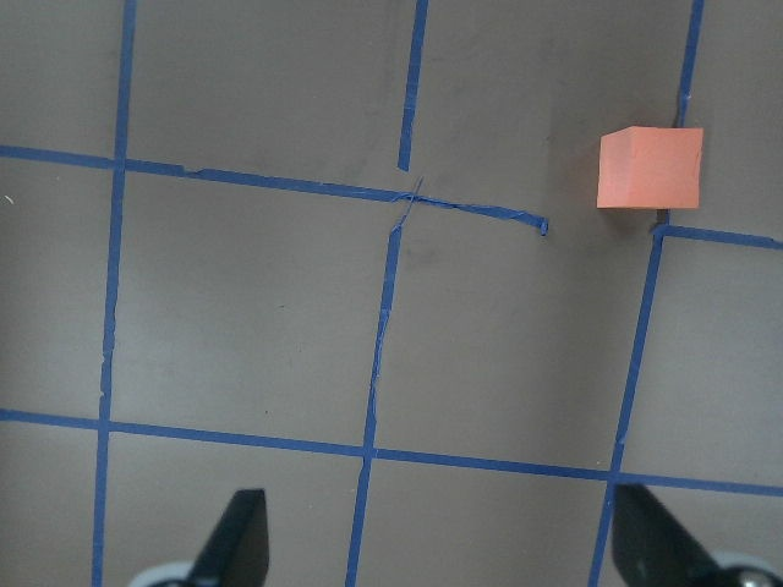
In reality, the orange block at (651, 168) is 8 cm wide.
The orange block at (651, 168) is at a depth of 44 cm.
